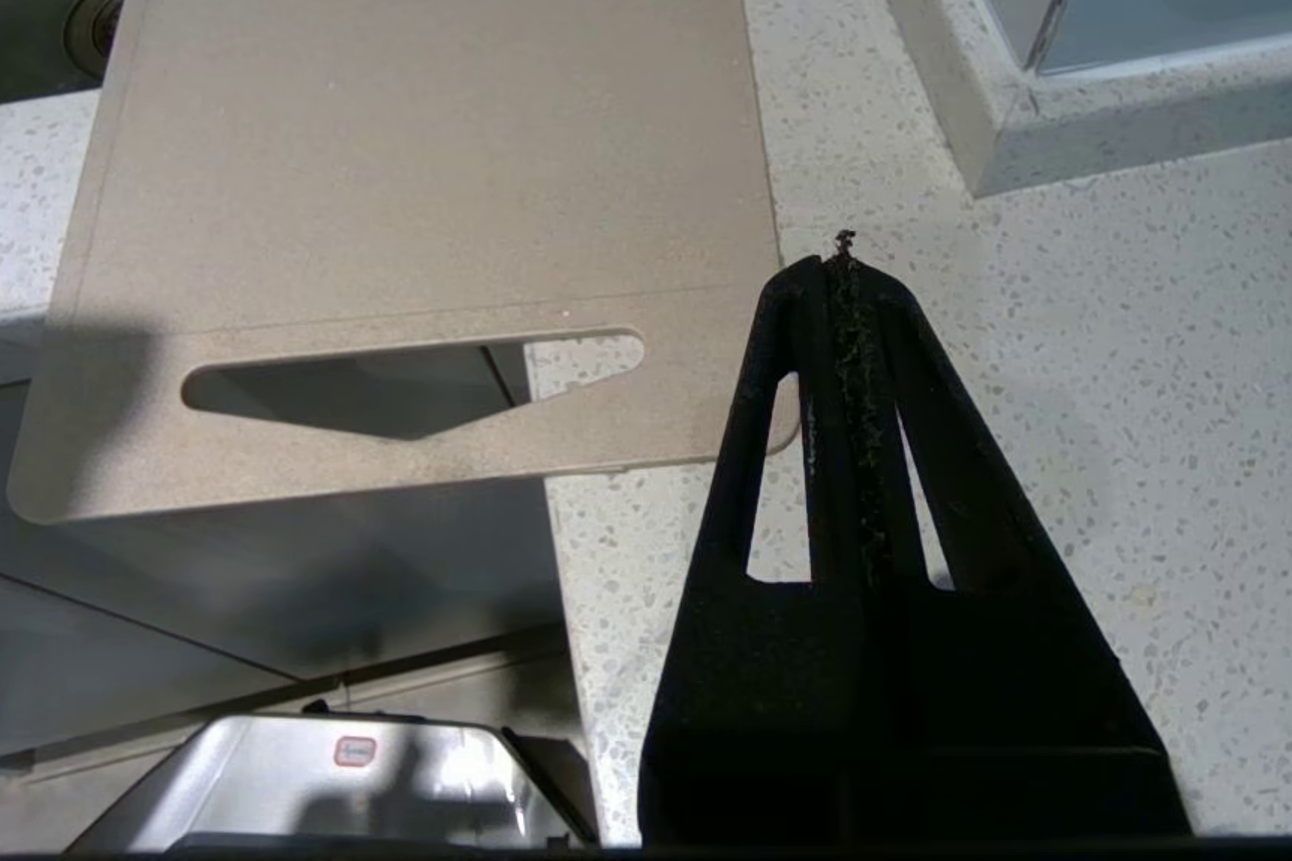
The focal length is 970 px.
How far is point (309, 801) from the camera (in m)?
0.79
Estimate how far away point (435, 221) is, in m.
0.34
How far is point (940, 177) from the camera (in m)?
0.36
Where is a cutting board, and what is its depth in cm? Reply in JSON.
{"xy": [409, 156], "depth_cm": 35.6}
